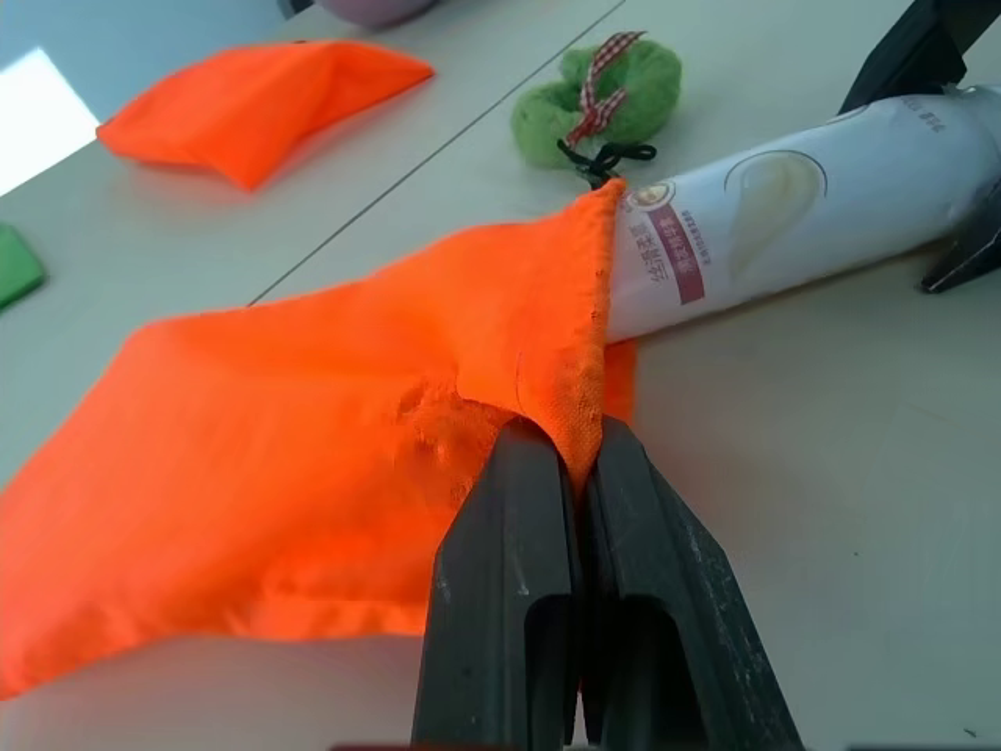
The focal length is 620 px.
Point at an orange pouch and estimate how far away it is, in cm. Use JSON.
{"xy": [230, 113], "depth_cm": 32.0}
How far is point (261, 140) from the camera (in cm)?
32.8
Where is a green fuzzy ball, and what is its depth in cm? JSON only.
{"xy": [548, 110], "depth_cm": 24.0}
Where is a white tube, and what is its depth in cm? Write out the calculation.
Location: (835, 196)
Edge pixels: (778, 140), (824, 276)
Size in the image = sqrt((824 - 778)**2 + (276 - 140)**2) = 144 px
Real size ~ 3.8 cm
Distance from the camera = focal length * real size / size in the image = 620 * 3.8 / 144 = 16.4 cm
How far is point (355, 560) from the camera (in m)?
0.128
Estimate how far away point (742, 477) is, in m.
0.145
